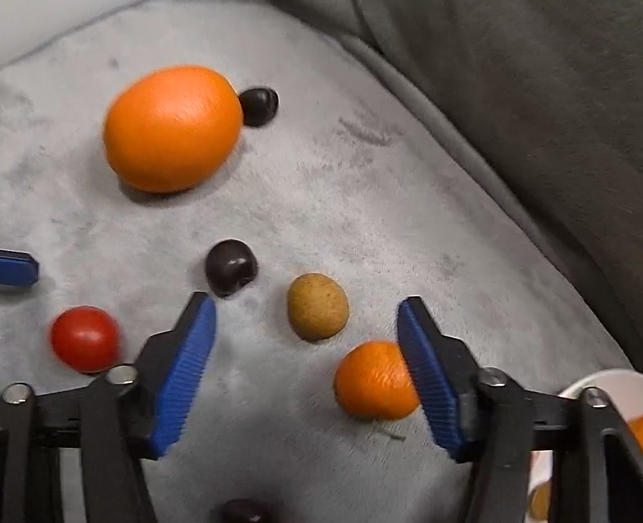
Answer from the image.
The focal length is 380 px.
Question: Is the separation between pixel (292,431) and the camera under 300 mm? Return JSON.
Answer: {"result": true}

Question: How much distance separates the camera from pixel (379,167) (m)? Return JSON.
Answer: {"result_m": 0.216}

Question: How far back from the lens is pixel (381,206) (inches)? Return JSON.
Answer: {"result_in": 8.1}

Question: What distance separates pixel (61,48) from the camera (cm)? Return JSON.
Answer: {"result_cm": 23.3}

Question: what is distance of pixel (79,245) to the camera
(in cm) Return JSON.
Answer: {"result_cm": 17.0}

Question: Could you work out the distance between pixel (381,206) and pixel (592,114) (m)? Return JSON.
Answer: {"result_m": 0.125}

